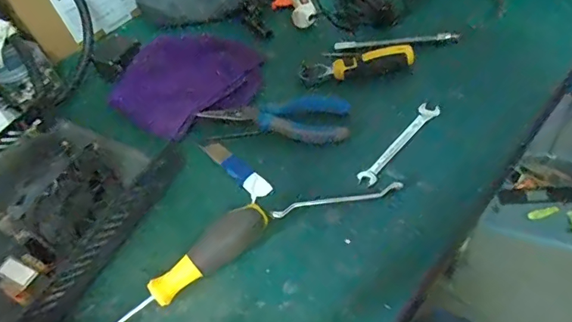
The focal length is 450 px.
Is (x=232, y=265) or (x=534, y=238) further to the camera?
(x=534, y=238)

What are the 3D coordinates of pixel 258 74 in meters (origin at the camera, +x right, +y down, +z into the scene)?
(-0.032, -0.102, 0.532)

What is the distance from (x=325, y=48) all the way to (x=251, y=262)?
28.8cm

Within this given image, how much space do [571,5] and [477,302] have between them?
35.35 inches

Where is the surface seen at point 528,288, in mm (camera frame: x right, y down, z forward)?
(641, 337, 1198)

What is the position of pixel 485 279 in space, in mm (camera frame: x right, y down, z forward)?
(537, 319, 1219)

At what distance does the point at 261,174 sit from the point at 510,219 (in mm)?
1063

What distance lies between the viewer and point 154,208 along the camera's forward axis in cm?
43.2

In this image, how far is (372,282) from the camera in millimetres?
366

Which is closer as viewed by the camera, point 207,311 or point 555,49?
point 207,311

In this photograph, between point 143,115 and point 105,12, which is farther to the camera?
point 105,12

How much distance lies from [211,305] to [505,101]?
58.5 cm

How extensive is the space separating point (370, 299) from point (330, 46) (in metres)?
0.315

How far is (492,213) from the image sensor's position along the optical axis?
50.31 inches

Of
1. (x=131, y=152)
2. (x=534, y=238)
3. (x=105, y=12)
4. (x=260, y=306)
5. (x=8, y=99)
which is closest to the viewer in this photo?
(x=260, y=306)

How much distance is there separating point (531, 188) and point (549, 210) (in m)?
0.083

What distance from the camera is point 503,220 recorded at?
1.268 m

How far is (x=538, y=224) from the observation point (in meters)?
1.266

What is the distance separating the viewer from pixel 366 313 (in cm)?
35.3

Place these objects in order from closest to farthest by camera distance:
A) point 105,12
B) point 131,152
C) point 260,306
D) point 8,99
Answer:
point 260,306, point 131,152, point 8,99, point 105,12

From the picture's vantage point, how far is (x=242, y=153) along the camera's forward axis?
1.539 feet

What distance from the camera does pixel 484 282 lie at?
1217mm

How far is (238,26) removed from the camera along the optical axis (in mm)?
592
